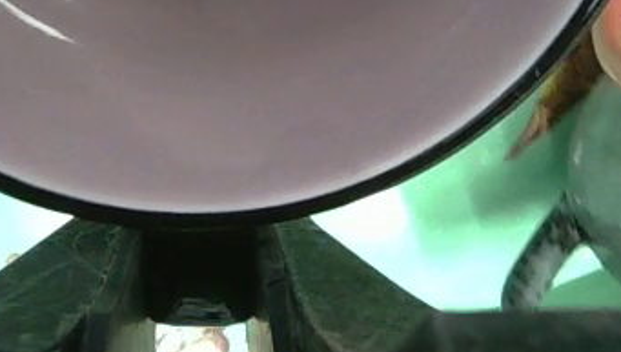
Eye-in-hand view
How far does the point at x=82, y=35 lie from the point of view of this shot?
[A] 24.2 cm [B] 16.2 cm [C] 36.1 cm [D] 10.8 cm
D
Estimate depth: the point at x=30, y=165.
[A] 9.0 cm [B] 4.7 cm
A
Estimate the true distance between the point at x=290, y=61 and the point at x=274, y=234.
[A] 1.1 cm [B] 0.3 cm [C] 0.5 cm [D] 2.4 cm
D
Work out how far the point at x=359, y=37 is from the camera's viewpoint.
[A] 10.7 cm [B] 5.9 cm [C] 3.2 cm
A
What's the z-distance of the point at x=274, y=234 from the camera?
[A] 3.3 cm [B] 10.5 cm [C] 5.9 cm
B
